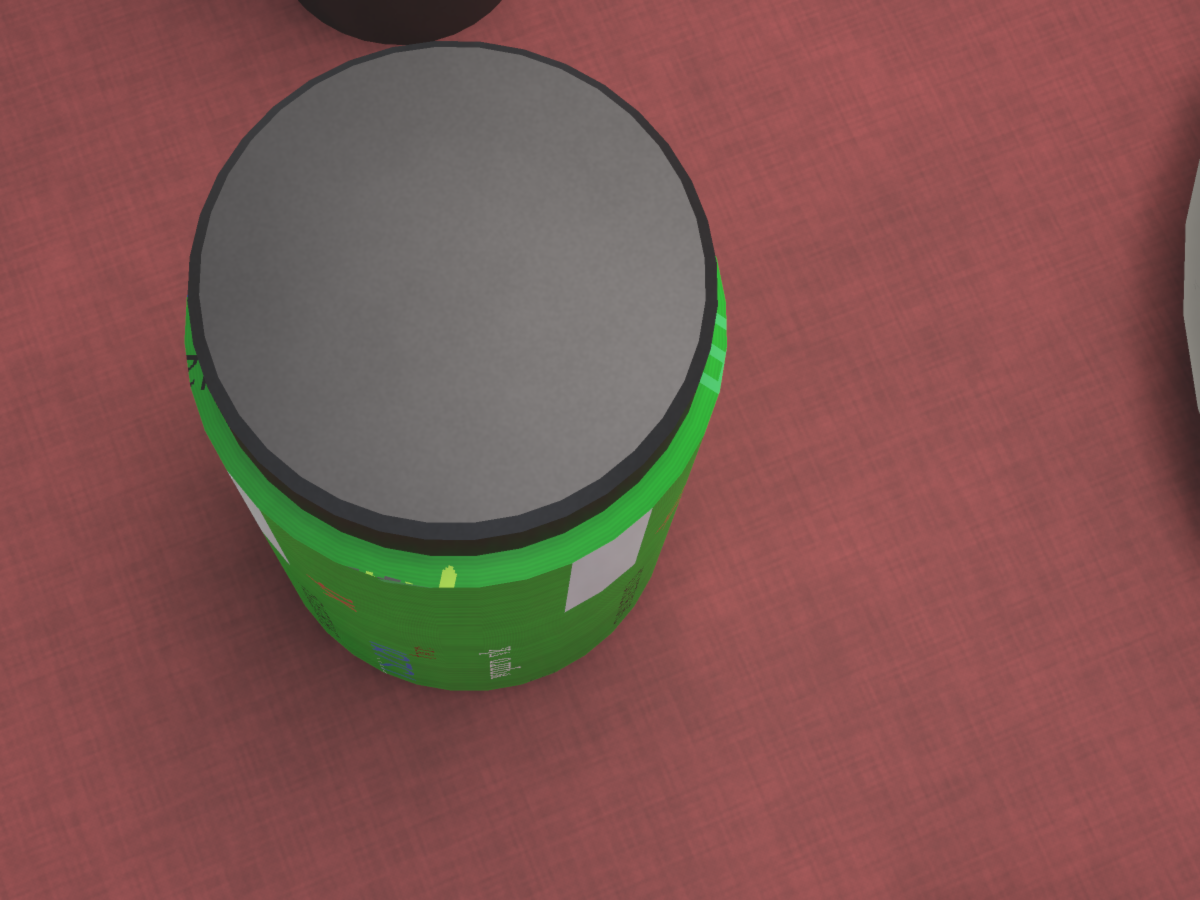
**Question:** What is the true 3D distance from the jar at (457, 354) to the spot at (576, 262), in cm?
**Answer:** 2.2 cm

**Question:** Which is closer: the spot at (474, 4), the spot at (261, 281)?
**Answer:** The spot at (261, 281)

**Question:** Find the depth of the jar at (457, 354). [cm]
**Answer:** 27.0 cm

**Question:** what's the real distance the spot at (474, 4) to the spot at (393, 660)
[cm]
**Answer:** 15.3 cm

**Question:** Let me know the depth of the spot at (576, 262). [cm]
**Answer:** 27.5 cm

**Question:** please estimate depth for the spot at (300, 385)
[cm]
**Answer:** 26.8 cm

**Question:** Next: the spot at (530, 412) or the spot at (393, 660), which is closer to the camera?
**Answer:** The spot at (530, 412)

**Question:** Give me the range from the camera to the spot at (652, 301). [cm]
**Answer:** 27.4 cm

